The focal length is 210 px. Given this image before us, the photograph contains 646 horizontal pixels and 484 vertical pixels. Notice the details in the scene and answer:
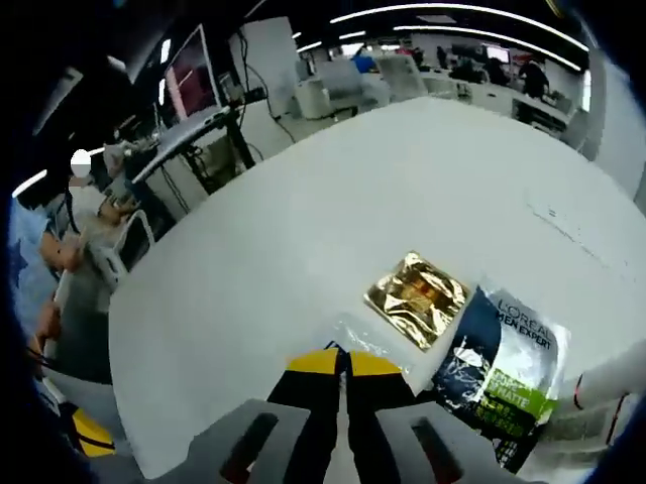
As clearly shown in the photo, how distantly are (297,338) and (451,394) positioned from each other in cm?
11.9

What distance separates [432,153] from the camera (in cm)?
29.5

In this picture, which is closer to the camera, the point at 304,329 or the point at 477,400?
the point at 477,400

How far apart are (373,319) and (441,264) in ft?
0.25

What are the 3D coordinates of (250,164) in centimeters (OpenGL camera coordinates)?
(-27.8, 28.6, -61.2)

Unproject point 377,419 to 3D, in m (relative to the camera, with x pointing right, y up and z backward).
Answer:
(0.013, -0.054, -0.053)

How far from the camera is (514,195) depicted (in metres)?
0.21

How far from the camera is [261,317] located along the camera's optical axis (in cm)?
16.8

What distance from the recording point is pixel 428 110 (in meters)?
0.48

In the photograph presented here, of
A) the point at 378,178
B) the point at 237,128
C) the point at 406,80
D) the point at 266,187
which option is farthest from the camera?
the point at 406,80

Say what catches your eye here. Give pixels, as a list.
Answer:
- clear sachet (364, 338)

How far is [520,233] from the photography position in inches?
6.63

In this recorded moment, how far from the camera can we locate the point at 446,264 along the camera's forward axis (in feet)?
0.55

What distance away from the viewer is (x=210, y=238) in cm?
25.7

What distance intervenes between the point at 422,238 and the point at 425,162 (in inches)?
6.18

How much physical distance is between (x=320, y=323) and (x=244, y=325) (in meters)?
0.07

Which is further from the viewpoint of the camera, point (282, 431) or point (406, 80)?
point (406, 80)

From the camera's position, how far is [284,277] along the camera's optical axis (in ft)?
0.63
